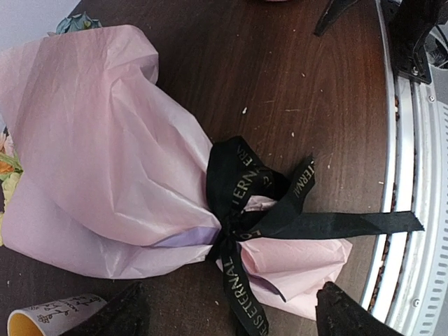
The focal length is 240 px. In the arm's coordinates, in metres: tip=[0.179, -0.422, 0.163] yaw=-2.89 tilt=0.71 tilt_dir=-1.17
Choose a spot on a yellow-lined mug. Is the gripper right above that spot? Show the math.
Yellow-lined mug: pixel (50, 318)
Where the gripper would land: (246, 271)
Error right in the image ≈ -0.174 m
Error up in the image ≈ -0.064 m
Image right, in the arm's axes = (cos(yaw), sin(yaw)) = (cos(-2.89), sin(-2.89)) = (-0.969, -0.249)
Image up, in the arm's axes = (-sin(yaw), cos(yaw)) = (0.249, -0.969)
Move = error right * image right + error up * image up = -0.174 * (-0.969, -0.249) + (-0.064) * (0.249, -0.969) = (0.153, 0.105) m
Goal = tip + move = (0.179, -0.422) + (0.153, 0.105) = (0.332, -0.317) m
Length of the move = sqrt(0.153^2 + 0.105^2) = 0.186 m
Lined up (within 0.02 m)? 0.186 >= 0.02, so no
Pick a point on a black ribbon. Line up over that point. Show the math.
Black ribbon: pixel (239, 176)
Where the gripper would land: (246, 271)
Error right in the image ≈ -0.007 m
Error up in the image ≈ 0.078 m
Image right, in the arm's axes = (cos(yaw), sin(yaw)) = (cos(-2.89), sin(-2.89)) = (-0.969, -0.249)
Image up, in the arm's axes = (-sin(yaw), cos(yaw)) = (0.249, -0.969)
Move = error right * image right + error up * image up = -0.007 * (-0.969, -0.249) + 0.078 * (0.249, -0.969) = (0.026, -0.074) m
Goal = tip + move = (0.179, -0.422) + (0.026, -0.074) = (0.205, -0.496) m
Length of the move = sqrt(0.026^2 + (-0.074)^2) = 0.078 m
Lined up before moving (within 0.02 m)? 0.078 >= 0.02, so no
